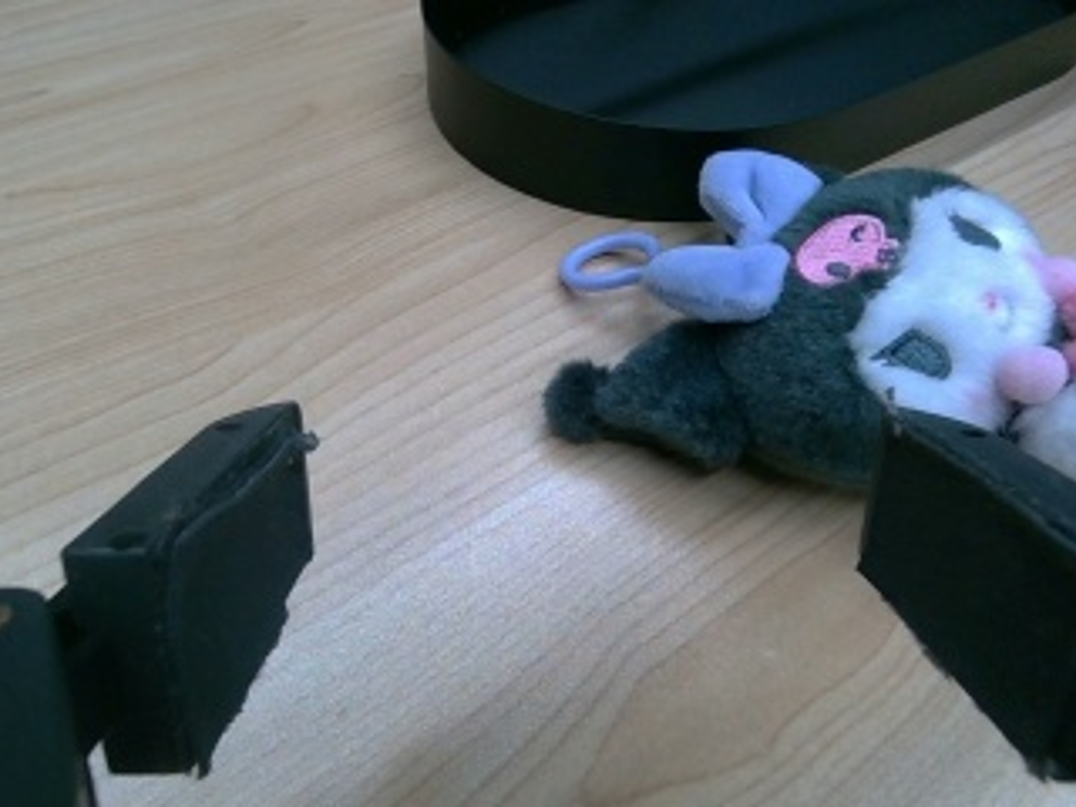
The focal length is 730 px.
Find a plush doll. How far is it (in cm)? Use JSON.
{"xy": [865, 297], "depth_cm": 13.5}
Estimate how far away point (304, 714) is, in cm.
12.9
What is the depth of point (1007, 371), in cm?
12.8
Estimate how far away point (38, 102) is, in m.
0.250
